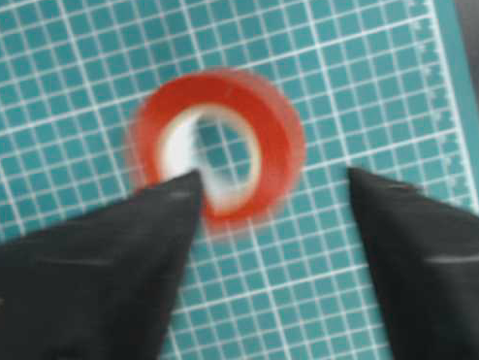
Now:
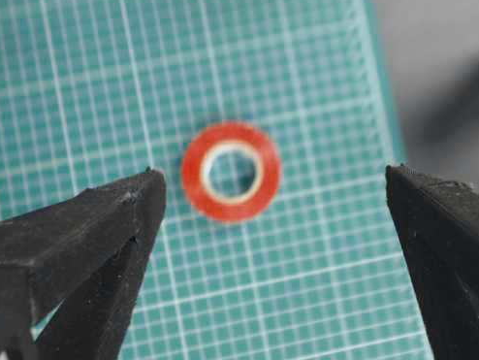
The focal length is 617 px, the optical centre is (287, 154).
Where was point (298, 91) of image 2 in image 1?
[312, 11]
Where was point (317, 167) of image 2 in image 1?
[347, 125]
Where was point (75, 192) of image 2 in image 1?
[5, 182]
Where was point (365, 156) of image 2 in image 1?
[418, 103]
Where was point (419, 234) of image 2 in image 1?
on the gripper
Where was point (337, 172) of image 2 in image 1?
[378, 130]
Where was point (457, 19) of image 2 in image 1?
out of view
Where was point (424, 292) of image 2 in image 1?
on the gripper
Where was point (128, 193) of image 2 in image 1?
on the gripper
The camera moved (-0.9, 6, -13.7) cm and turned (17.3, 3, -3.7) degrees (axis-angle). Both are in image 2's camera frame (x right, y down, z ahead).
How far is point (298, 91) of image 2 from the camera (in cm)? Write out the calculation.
In image 1: (312, 11)
Lens distortion: small
Without the rotation = (312, 11) rotated by (-17.3, -3, 3.7) degrees = (282, 201)
Shift in y = 201 − 91 = 110 px
Pixels from centre = 201 − 154 = 47 px
Depth = (focal length × move down − pixels from centre × move ahead) ÷ shift = (617 × 6 − 47 × (-13.7)) ÷ 110 = (3702 − (-643.9)) ÷ 110 = 4345.9 ÷ 110 = 39.5 cm
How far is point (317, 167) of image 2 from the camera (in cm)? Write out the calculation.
In image 1: (347, 125)
Lens distortion: small
Without the rotation = (347, 125) rotated by (-17.3, -3, 3.7) degrees = (311, 318)
Shift in y = 318 − 167 = 151 px
Pixels from centre = 318 − 154 = 164 px
Depth = (focal length × move down − pixels from centre × move ahead) ÷ shift = (617 × 6 − 164 × (-13.7)) ÷ 151 = (3702 − (-2246.8)) ÷ 151 = 5948.8 ÷ 151 = 39.4 cm
